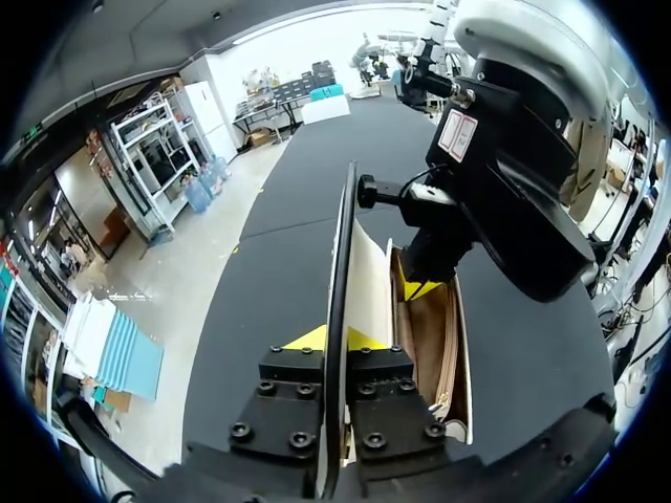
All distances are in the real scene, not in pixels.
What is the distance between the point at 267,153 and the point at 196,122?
1.67 m

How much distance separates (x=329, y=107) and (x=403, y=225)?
3.951ft

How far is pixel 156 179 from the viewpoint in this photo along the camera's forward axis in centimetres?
223.8

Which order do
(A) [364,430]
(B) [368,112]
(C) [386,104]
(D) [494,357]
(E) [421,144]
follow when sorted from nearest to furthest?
(A) [364,430] → (D) [494,357] → (E) [421,144] → (B) [368,112] → (C) [386,104]

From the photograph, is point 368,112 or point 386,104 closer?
point 368,112

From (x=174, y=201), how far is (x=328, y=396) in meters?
3.92

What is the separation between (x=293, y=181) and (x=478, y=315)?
606mm

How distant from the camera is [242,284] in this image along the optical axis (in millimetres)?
404

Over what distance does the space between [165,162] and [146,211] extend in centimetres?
110.4

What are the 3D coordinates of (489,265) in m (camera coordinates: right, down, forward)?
(0.248, 0.026, 0.295)

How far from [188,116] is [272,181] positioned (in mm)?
4142

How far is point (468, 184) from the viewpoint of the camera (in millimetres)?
91

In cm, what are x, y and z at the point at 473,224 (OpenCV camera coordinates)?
(6.4, -1.1, 8.8)

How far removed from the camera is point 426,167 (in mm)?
540

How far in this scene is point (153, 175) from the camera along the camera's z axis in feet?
7.10

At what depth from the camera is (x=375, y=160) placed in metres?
0.63

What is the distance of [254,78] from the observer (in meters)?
3.82

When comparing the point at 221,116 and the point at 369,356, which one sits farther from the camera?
the point at 221,116

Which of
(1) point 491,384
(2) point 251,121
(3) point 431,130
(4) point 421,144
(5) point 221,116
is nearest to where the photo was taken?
(1) point 491,384

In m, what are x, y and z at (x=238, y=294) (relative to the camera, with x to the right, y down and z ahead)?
(-0.183, 0.086, 0.387)

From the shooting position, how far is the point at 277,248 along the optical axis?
17.75 inches

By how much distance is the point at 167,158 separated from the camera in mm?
2643

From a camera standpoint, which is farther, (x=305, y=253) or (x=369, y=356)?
(x=305, y=253)
